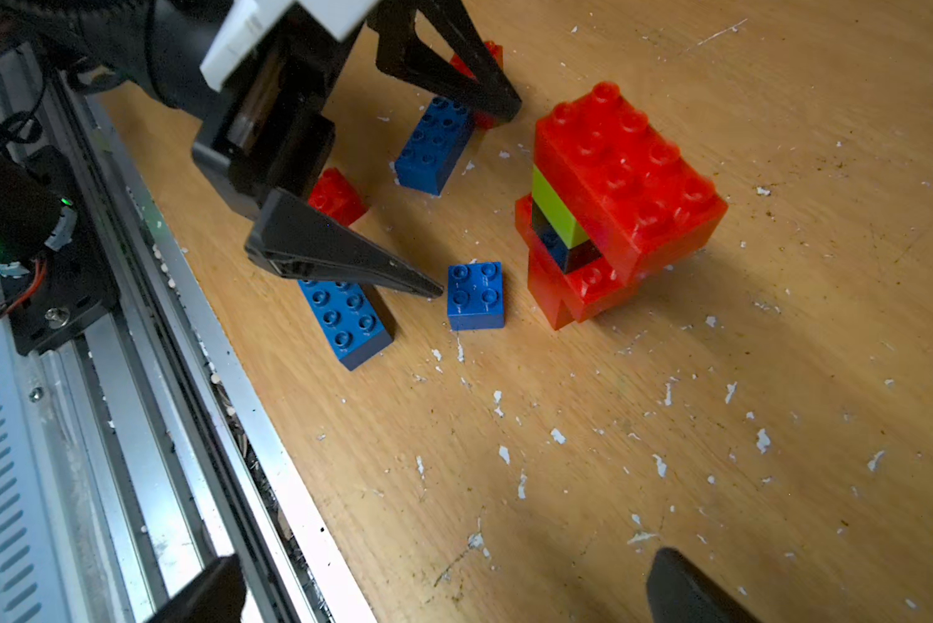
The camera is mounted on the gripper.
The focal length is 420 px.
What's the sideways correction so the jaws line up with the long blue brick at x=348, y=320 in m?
The sideways correction needed to align the end effector with the long blue brick at x=348, y=320 is 0.053 m to the left.
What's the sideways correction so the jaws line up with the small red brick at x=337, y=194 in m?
The sideways correction needed to align the end effector with the small red brick at x=337, y=194 is 0.069 m to the left.
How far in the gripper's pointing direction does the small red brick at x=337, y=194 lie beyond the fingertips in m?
Only counting the approach direction, the small red brick at x=337, y=194 is forward of the fingertip plane by 0.230 m.
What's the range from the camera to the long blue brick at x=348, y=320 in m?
The distance between the camera and the long blue brick at x=348, y=320 comes out to 0.247 m.
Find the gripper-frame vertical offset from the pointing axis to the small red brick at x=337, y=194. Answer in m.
On the wrist cam picture, the small red brick at x=337, y=194 is away from where the fingers aim, vertically, by 0.040 m up.
